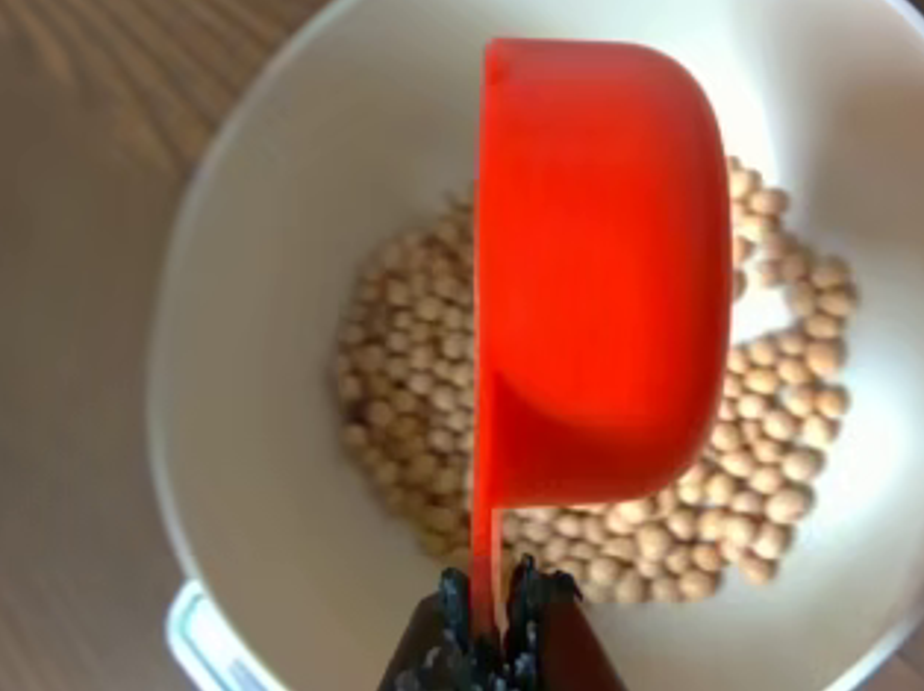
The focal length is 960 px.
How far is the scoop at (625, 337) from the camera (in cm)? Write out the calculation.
Physical size ≈ 2.6 cm
Edge pixels: (473, 336), (724, 339)
Size in pixels = √((724 − 473)² + (339 − 336)²) = 251 px
Distance from the camera = focal length × physical size / size in pixels = 960 × 2.6 / 251 = 9.9 cm
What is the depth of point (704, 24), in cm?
19.7
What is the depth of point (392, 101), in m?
0.227
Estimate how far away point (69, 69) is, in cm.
40.5
